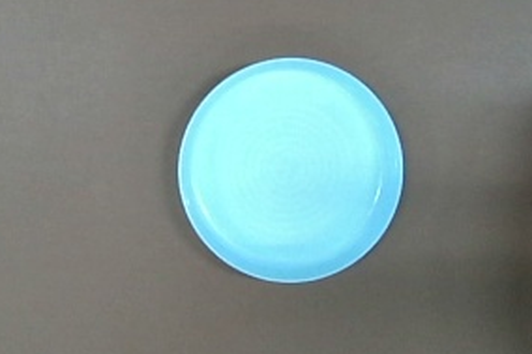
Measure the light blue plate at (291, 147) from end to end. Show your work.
Real span ≈ 18.6 cm
Edges: (178, 170), (401, 170)
Span in the image = 401 − 178 = 223 px
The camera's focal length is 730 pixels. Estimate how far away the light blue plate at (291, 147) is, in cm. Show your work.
Distance = focal length × real span ÷ span in the image = 730 × 18.6 ÷ 223 = 60.9 cm
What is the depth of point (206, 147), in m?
0.611
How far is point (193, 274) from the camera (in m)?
0.620
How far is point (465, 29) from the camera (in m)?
0.619
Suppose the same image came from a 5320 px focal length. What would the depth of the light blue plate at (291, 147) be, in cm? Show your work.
Distance = focal length × real span ÷ span in the image = 5320 × 18.6 ÷ 223 = 443.7 cm
